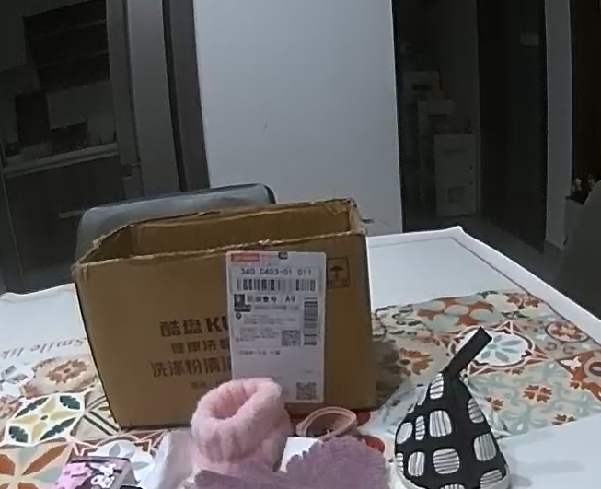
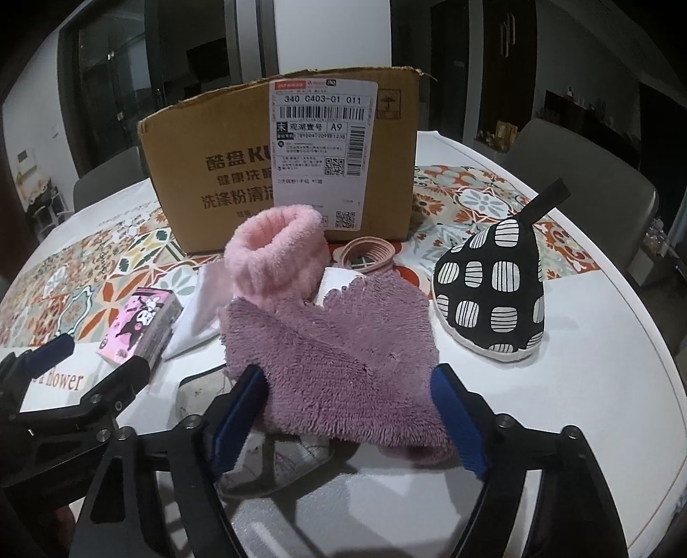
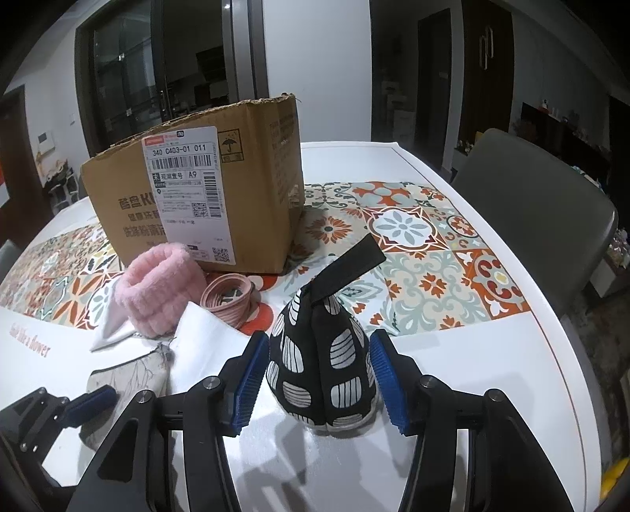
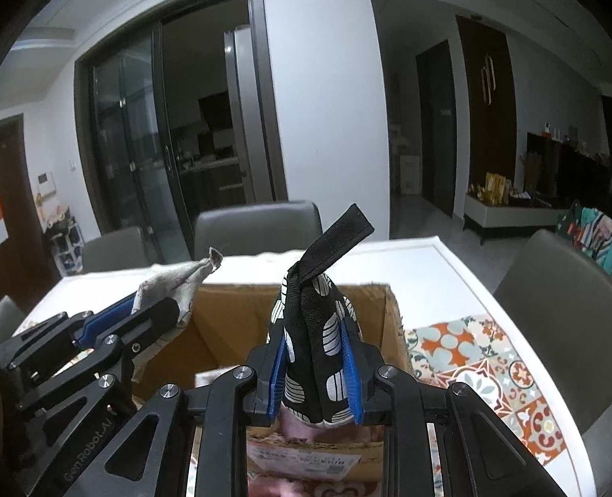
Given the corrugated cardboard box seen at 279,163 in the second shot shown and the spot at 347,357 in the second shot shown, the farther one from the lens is the corrugated cardboard box seen at 279,163 in the second shot shown.
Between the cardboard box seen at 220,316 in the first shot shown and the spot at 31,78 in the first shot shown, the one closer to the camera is the cardboard box seen at 220,316 in the first shot shown.
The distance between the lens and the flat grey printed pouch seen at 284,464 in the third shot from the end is 9cm.
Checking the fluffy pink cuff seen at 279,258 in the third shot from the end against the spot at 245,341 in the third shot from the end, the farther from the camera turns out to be the fluffy pink cuff seen at 279,258 in the third shot from the end.
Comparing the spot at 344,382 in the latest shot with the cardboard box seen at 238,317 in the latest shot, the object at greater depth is the cardboard box seen at 238,317 in the latest shot.
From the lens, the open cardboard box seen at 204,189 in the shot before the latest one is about 16cm away.
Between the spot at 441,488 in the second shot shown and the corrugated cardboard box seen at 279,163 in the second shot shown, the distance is 23cm.
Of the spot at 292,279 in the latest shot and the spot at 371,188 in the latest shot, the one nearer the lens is the spot at 292,279 in the latest shot.
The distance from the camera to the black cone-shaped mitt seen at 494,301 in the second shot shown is 13cm.
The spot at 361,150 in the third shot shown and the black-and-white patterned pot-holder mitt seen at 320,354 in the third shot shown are 55cm apart.
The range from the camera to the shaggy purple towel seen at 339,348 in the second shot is 13cm.
